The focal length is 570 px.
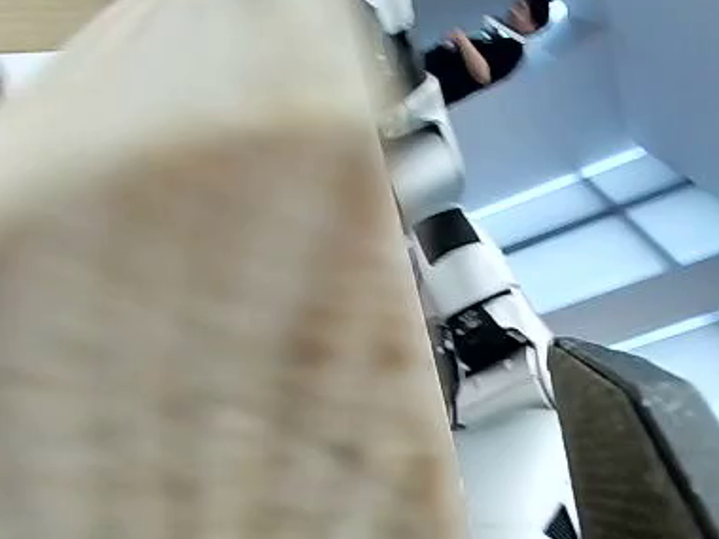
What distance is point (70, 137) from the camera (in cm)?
5.1

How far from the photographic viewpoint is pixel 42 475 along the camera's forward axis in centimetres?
4.8

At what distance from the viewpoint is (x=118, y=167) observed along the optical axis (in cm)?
4.9

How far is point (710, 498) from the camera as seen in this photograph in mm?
51

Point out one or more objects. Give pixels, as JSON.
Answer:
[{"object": "board", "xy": [193, 333]}]

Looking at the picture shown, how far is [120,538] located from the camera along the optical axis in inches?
2.01

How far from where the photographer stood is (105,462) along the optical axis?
4.8cm

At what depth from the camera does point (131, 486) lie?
0.050 metres

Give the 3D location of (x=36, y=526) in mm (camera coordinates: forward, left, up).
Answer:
(49, 27, -22)

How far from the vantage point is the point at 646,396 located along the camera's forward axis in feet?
0.205
